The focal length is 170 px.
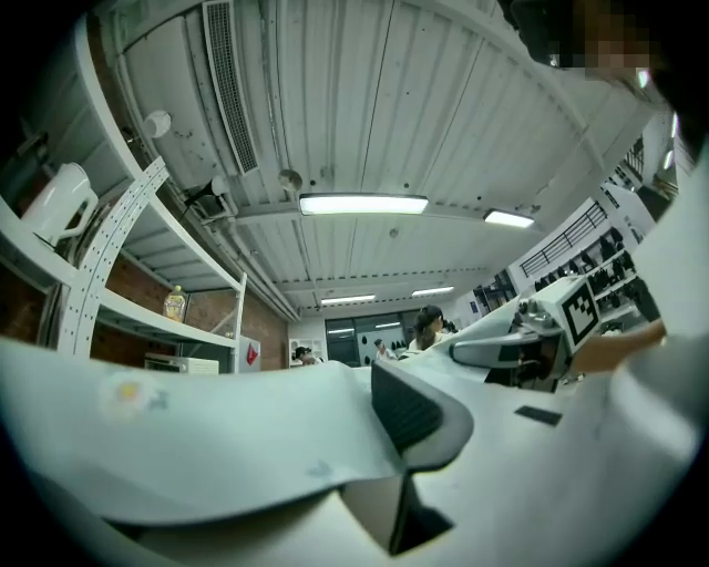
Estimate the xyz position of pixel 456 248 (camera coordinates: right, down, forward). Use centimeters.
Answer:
(201.2, -64.4, 295.5)

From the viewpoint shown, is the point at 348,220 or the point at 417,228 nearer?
the point at 348,220

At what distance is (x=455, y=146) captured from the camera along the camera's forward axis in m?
1.243

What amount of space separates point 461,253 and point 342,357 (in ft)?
12.145

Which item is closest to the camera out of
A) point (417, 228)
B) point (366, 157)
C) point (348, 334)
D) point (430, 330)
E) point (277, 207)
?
point (430, 330)

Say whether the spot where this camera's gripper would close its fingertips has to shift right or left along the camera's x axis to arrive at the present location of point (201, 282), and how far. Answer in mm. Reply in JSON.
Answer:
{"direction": "left", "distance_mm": 1170}

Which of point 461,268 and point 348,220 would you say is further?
point 461,268

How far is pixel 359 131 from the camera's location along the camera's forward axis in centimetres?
113.0

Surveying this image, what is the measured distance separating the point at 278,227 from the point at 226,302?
3.905ft

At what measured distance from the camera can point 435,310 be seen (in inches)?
43.33

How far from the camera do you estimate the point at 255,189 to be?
1.465m

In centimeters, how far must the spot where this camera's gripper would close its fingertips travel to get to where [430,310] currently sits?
113.1

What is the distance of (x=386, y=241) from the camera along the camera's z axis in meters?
2.595

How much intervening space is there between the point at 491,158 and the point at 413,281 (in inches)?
111.22

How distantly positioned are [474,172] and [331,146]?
1626 mm

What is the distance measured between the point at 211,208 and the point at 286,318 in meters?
3.408

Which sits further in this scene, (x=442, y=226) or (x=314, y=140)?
(x=442, y=226)

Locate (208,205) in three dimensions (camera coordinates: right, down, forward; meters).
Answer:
(-1.419, -0.741, 1.236)

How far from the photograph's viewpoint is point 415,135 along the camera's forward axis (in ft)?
3.851

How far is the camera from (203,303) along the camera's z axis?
1381 mm

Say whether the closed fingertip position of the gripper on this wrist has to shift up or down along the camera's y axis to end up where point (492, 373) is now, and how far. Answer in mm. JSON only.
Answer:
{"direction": "down", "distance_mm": 55}

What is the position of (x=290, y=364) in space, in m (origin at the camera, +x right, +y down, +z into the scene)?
(-1.534, 2.019, 3.632)

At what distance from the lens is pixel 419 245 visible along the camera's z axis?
275.7 cm

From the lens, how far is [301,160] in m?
1.300

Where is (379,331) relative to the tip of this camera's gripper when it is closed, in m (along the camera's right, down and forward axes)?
(0.663, 1.314, 4.269)

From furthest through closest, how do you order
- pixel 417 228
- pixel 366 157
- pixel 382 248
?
pixel 382 248 → pixel 417 228 → pixel 366 157

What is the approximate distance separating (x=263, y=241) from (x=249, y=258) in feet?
1.538
